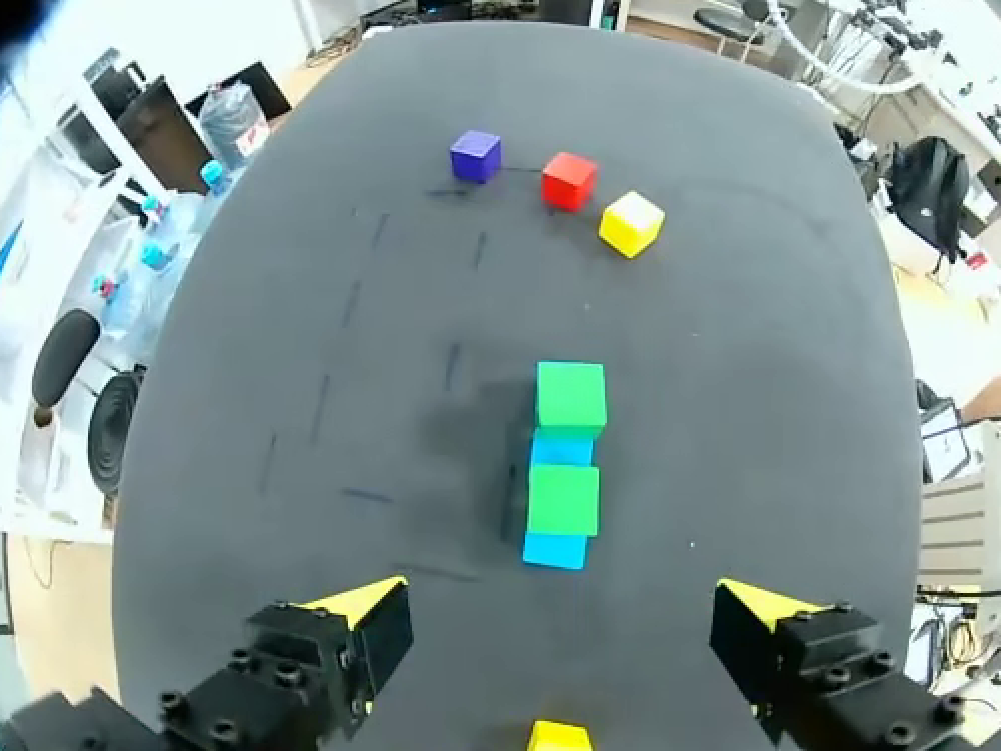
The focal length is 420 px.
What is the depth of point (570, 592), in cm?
22.5
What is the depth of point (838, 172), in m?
0.34
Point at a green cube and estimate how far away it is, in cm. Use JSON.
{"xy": [562, 492], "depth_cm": 17.8}
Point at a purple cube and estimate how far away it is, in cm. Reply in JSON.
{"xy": [476, 152], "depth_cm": 26.0}
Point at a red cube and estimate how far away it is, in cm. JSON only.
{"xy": [570, 174], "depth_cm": 25.7}
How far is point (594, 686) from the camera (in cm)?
21.2
